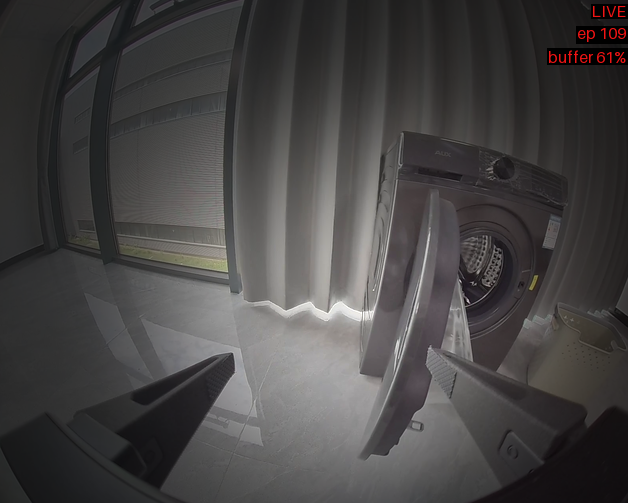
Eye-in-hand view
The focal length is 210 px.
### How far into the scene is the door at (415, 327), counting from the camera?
5.6 inches.

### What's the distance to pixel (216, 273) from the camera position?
54.1 inches.

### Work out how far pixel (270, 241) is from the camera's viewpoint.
40.2 inches.

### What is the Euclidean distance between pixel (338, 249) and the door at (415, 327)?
33.5 inches.

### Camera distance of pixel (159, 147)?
46.7 inches.

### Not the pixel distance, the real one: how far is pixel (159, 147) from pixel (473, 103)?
75.4 inches.

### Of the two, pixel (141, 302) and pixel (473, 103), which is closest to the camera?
Pixel (473, 103).

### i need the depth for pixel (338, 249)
38.9 inches.

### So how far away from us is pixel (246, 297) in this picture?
43.9 inches.

